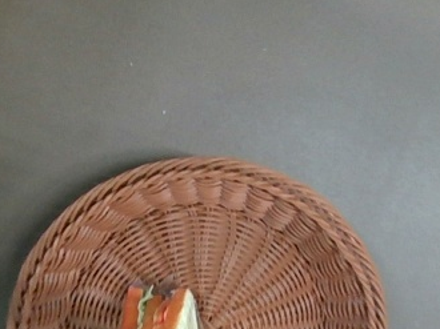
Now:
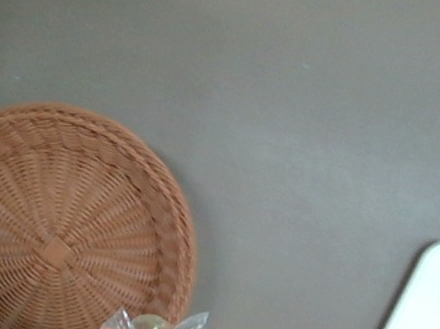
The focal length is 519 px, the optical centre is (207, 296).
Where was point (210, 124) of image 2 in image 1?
[400, 182]
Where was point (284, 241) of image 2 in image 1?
out of view
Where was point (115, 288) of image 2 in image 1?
out of view
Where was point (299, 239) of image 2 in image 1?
out of view
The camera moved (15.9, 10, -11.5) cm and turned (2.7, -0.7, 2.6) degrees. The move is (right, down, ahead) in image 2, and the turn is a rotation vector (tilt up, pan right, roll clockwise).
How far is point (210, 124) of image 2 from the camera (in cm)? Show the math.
Match in image 1: (400, 182)
Lens distortion: small
Without the rotation = (400, 182) rotated by (-2.7, 0.7, -2.6) degrees = (401, 198)
Shift in x = 401 - 210 = 191 px
Pixels from centre = 401 - 207 = 194 px
Depth = (focal length * move right - pixels from centre * move ahead) / shift = (519 * 15.9 - 194 * (-11.5)) / 191 = (8252.1 - (-2231)) / 191 = 10483.1 / 191 = 54.9 cm
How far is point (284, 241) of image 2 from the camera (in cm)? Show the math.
Match in image 1: out of view, so can't triangulate
Estimated depth ~ 57.8 cm
